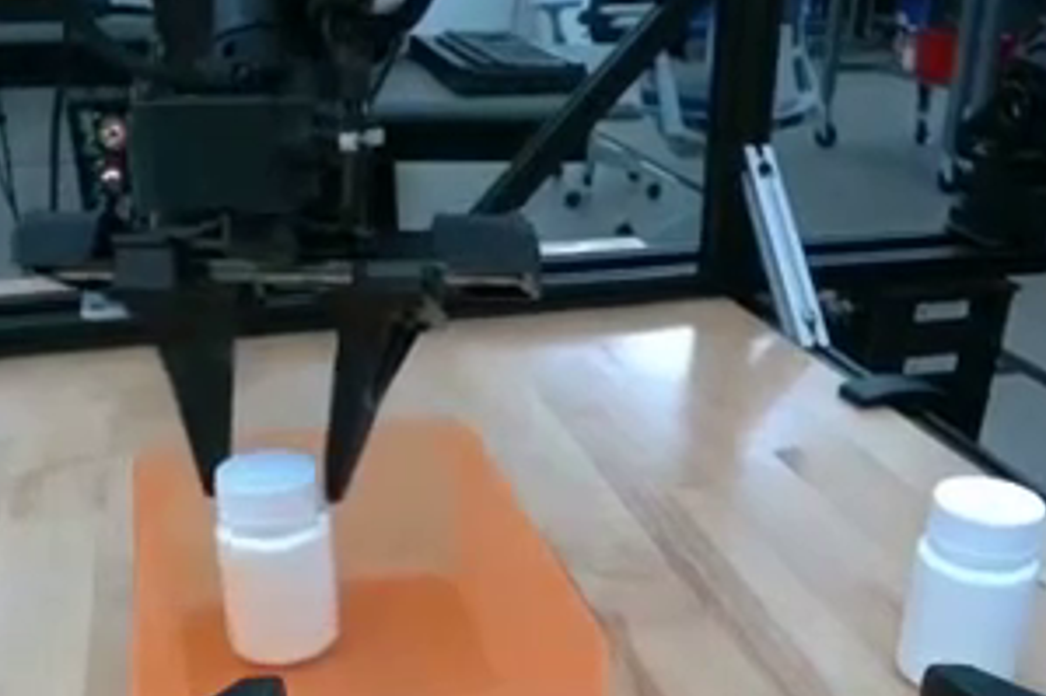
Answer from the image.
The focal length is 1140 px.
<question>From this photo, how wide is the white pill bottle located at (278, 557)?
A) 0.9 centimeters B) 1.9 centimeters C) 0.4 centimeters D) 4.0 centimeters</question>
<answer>D</answer>
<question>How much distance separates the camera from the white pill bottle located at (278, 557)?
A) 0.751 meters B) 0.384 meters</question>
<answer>B</answer>
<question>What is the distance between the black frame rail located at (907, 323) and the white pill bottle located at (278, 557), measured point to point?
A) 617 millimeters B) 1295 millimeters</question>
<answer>A</answer>
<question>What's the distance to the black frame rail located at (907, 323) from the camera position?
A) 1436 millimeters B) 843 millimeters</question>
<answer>B</answer>
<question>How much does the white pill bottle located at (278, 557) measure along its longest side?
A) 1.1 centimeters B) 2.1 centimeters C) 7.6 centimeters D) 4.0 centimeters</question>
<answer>C</answer>
